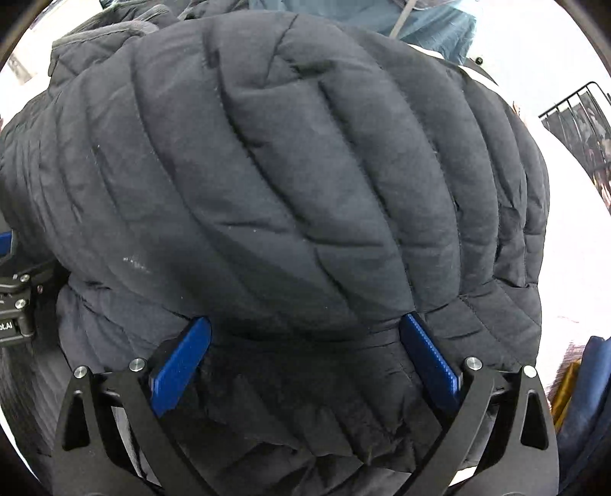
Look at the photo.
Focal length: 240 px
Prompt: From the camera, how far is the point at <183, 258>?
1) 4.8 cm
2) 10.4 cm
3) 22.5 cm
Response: 2

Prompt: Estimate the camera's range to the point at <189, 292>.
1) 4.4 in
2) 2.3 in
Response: 1

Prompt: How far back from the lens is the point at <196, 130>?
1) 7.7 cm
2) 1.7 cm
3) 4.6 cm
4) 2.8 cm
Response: 1

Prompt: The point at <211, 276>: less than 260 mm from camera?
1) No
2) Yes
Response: 2

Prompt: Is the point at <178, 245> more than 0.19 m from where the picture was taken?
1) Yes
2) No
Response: 2

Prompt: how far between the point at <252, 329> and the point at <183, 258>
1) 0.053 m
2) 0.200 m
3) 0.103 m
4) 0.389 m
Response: 1

